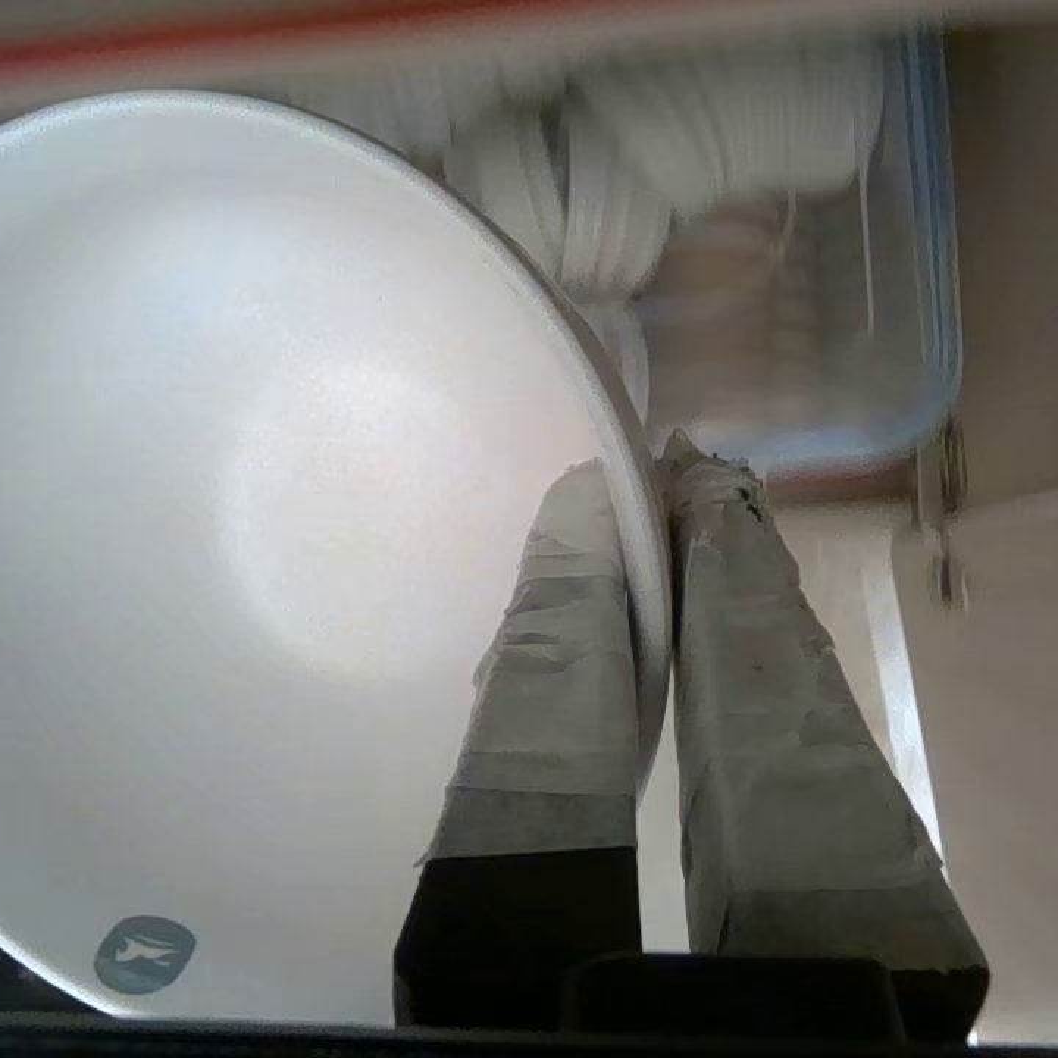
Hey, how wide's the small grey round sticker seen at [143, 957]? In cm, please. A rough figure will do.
1 centimeter

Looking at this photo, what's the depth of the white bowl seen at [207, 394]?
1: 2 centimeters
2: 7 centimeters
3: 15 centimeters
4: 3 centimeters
3

